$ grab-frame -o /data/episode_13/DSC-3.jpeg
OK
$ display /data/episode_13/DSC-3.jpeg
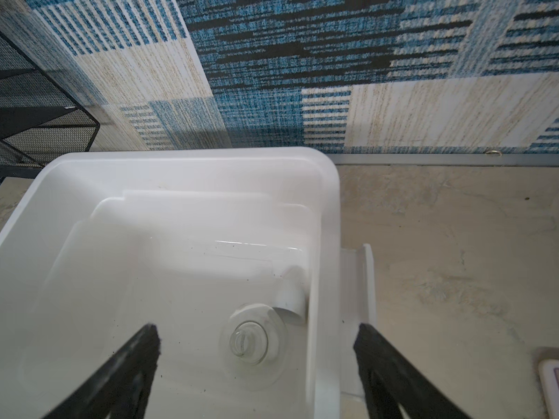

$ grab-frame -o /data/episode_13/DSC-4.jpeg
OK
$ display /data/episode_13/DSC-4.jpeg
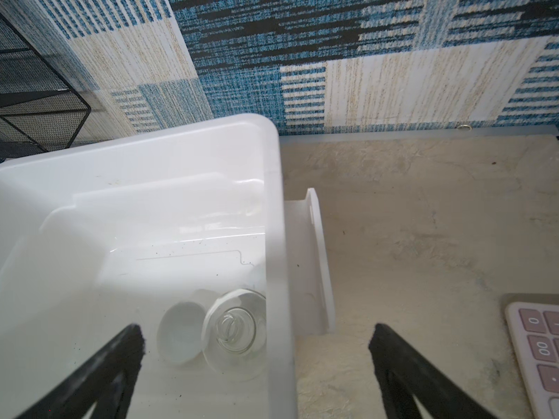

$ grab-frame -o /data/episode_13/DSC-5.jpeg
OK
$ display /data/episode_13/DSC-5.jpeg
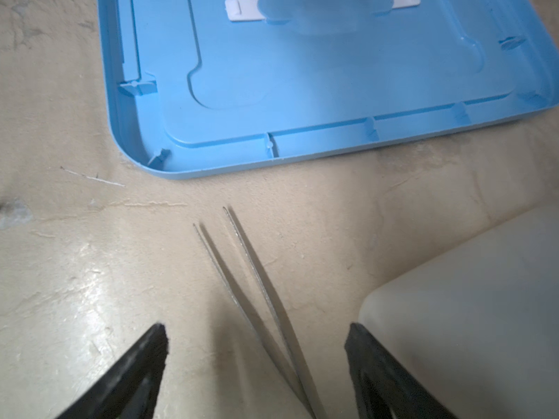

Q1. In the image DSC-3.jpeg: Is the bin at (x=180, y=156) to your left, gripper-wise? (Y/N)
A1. Y

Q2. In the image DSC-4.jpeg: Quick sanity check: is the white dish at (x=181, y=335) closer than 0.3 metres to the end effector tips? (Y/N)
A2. Y

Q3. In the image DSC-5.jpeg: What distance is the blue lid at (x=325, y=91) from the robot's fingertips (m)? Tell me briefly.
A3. 0.157 metres from the fingertips.

